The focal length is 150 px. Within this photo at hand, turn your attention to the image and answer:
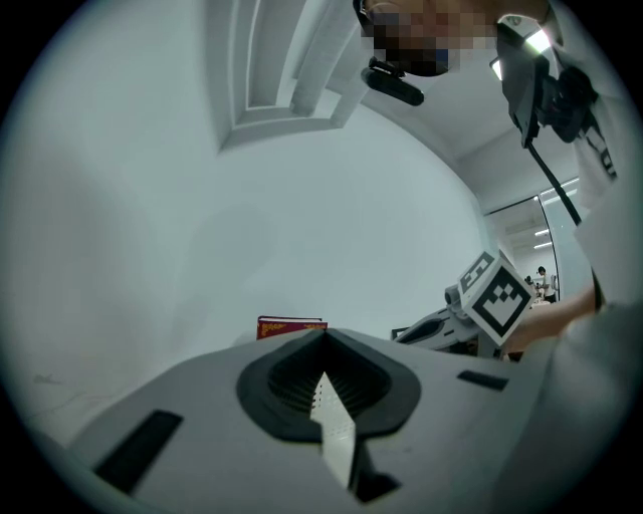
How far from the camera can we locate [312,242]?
20.39 inches

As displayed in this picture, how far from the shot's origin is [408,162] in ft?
2.92

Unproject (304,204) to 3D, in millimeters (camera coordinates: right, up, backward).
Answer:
(-57, 188, -532)

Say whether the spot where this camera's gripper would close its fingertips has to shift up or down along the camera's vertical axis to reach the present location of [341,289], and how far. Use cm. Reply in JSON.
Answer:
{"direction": "down", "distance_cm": 6.4}

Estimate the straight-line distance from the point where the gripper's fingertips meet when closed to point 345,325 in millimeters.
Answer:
442

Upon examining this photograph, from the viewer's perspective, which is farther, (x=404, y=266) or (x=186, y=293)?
(x=404, y=266)

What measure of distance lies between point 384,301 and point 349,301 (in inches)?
6.67

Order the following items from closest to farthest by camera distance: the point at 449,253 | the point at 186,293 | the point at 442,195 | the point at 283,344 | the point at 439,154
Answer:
the point at 283,344 < the point at 186,293 < the point at 449,253 < the point at 442,195 < the point at 439,154

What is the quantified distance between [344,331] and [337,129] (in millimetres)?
950

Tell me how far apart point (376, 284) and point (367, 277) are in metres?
0.05

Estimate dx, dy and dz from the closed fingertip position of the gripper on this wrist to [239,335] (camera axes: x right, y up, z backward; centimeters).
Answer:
(-24.2, -17.8, -27.1)

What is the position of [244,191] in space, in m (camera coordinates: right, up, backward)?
(-0.257, 0.221, -0.462)

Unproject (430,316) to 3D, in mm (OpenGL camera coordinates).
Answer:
(170, -94, -197)

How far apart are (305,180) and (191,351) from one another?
693 mm

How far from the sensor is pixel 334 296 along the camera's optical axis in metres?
0.51

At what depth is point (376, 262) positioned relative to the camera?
0.60m

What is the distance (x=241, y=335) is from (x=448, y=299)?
488mm

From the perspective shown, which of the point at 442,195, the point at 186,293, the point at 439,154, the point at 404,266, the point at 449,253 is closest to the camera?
the point at 186,293

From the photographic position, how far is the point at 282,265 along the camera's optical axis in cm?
46.7

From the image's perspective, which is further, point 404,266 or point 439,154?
point 439,154

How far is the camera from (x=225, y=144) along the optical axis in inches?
18.07

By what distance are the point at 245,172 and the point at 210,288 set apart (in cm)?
40.9

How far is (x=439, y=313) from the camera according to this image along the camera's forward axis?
189mm

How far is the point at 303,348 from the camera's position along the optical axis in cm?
8.1

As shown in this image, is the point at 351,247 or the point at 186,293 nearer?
the point at 186,293

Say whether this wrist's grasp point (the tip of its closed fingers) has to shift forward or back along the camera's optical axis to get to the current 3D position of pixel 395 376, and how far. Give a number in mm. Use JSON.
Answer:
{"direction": "back", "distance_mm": 59}

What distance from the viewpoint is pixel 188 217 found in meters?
0.38
